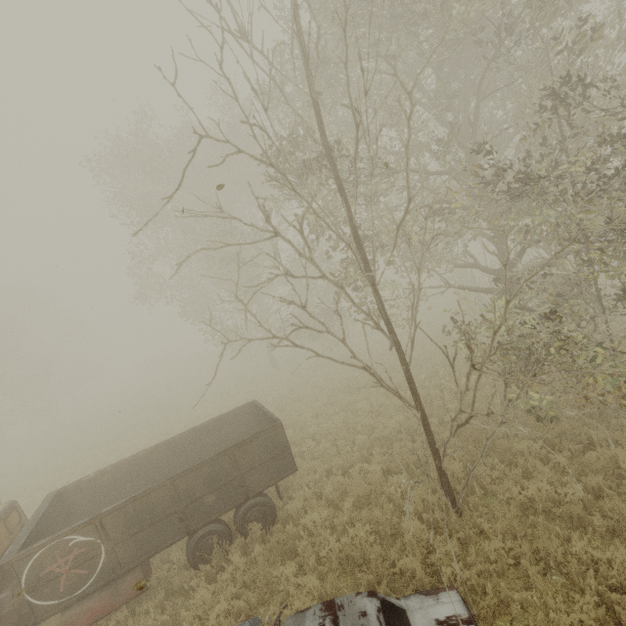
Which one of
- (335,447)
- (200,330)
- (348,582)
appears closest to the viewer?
(348,582)

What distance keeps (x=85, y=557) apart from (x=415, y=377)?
12.8m

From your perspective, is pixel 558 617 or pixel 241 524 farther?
pixel 241 524

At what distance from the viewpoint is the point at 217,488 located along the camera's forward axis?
7609 millimetres

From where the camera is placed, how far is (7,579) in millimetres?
6754

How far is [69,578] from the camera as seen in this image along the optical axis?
636 centimetres

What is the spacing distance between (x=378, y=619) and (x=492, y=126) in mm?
16579

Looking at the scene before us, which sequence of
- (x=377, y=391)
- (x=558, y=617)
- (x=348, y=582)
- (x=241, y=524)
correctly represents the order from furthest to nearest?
(x=377, y=391) → (x=241, y=524) → (x=348, y=582) → (x=558, y=617)

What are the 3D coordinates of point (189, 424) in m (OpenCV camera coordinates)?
(-6.64, 6.01, 16.80)

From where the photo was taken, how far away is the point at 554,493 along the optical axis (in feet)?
20.6

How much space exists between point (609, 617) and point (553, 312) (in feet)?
15.4

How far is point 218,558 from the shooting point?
24.6 feet

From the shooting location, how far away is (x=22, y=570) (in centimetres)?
606

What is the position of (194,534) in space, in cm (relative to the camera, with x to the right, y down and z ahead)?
(-282, 525, 742)

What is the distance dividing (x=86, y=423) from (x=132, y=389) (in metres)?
8.68

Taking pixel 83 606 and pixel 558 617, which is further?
pixel 83 606

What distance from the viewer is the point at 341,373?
1728cm

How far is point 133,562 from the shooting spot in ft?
22.4

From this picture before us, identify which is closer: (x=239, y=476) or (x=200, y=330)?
(x=239, y=476)

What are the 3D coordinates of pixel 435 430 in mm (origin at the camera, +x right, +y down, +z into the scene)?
(3692, 3545, 9414)

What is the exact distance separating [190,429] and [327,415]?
5.50 m

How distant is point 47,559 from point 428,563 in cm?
745
